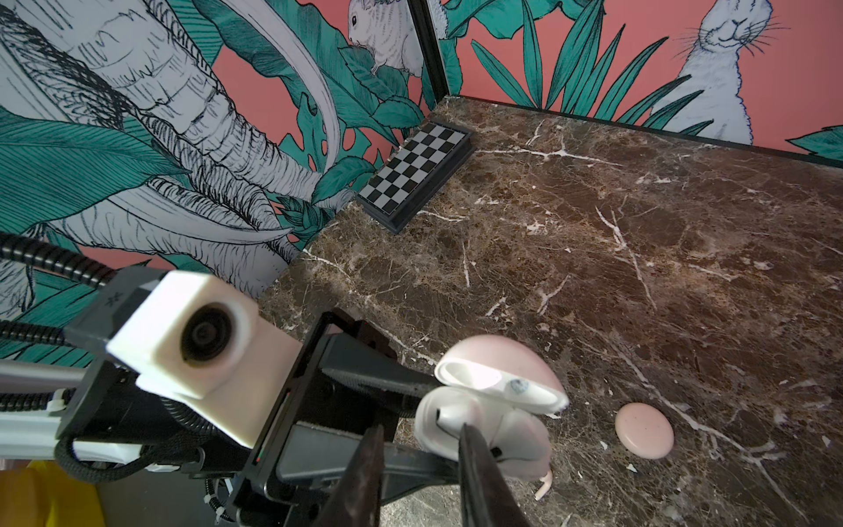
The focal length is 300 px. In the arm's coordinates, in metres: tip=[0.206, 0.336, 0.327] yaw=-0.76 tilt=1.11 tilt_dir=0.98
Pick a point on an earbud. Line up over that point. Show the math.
Earbud: pixel (451, 413)
Where the gripper would land: (425, 446)
Gap right in the image ≈ 0.011 m
Gap up in the image ≈ 0.009 m
Image right, in the arm's axes = (cos(yaw), sin(yaw)) = (cos(-0.76), sin(-0.76)) = (0.725, -0.689)
Image up, in the arm's axes = (-sin(yaw), cos(yaw)) = (0.689, 0.725)
Move = gap right × image right + gap up × image up = 0.011 × (0.725, -0.689) + 0.009 × (0.689, 0.725) = (0.014, -0.001) m
Target = tip + move = (0.206, 0.336) + (0.014, -0.001) = (0.220, 0.335) m
Length of the move = √(0.014² + (-0.001)²) = 0.014 m
Already lined up (within 0.02 m)? 0.014 < 0.02, so yes
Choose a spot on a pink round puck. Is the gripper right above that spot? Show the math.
Pink round puck: pixel (644, 431)
Where the gripper would land: (425, 446)
Gap right in the image ≈ 0.146 m
Gap up in the image ≈ 0.037 m
Image right, in the arm's axes = (cos(yaw), sin(yaw)) = (cos(-0.76), sin(-0.76)) = (0.725, -0.689)
Image up, in the arm's axes = (-sin(yaw), cos(yaw)) = (0.689, 0.725)
Move = gap right × image right + gap up × image up = 0.146 × (0.725, -0.689) + 0.037 × (0.689, 0.725) = (0.131, -0.074) m
Target = tip + move = (0.206, 0.336) + (0.131, -0.074) = (0.337, 0.262) m
Length of the move = √(0.131² + (-0.074)²) = 0.150 m
Lined up (within 0.02 m)? 0.150 ≥ 0.02, so no
